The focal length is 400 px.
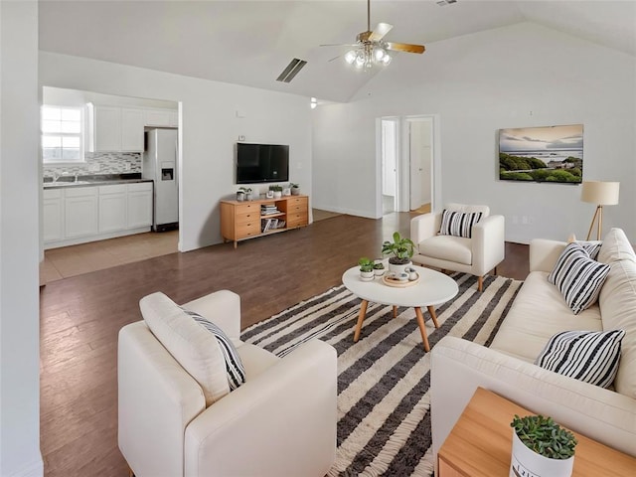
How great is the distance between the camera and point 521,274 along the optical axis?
4.69m

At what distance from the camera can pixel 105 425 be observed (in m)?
2.13

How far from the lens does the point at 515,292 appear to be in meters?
4.01

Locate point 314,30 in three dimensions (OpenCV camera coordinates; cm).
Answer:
(-5, -283, 543)

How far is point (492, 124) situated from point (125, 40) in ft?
17.4

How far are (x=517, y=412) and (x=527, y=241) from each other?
18.4ft

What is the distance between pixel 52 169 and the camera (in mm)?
6203

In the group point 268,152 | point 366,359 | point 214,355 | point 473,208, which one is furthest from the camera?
point 268,152

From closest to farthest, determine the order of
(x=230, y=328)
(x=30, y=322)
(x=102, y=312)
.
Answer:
(x=30, y=322), (x=230, y=328), (x=102, y=312)

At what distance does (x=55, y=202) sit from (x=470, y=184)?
6.48 meters

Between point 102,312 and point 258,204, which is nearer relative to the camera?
point 102,312

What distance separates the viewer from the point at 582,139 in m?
5.60

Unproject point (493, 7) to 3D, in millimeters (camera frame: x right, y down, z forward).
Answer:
(2254, -2970, 5137)

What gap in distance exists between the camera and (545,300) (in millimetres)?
2707

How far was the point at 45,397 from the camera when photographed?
237 centimetres

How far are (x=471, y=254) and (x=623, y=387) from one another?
284cm

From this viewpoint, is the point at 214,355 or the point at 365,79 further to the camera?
the point at 365,79

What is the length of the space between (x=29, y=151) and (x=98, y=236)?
17.4 feet

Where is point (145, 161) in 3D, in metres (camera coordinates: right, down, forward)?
(-3.10, -1.39, 7.20)

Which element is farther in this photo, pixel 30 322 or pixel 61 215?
pixel 61 215

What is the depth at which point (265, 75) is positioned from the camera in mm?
6316

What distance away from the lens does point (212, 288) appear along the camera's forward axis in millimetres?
4320

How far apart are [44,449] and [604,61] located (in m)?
6.97
